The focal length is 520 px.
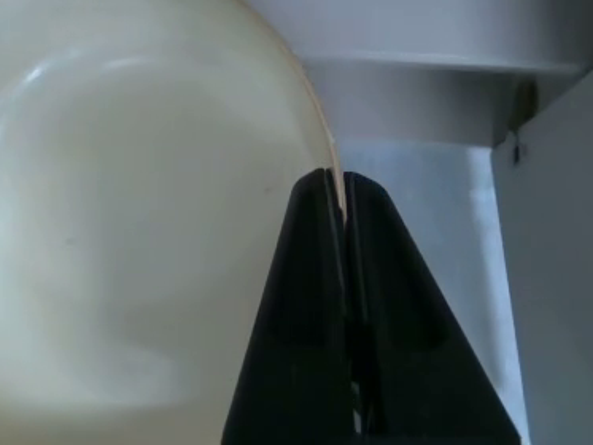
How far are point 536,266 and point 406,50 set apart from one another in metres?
0.317

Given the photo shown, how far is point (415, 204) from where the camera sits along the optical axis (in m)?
0.832

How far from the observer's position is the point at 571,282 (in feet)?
1.696

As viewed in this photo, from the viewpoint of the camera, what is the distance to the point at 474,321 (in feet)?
2.679

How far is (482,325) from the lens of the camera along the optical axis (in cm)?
81.8

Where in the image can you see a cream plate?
(80, 236)

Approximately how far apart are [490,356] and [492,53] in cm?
51.7

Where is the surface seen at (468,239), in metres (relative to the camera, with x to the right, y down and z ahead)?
(0.273, 0.026, 0.821)

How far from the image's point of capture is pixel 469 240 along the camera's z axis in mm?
820

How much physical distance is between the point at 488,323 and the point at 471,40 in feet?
1.649

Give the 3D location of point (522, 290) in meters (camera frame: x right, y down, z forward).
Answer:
(0.294, 0.088, 0.673)

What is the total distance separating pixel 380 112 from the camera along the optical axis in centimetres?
76.1

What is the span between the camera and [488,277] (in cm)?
81.6

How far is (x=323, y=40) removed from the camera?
47.3cm

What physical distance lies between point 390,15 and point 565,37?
0.156m
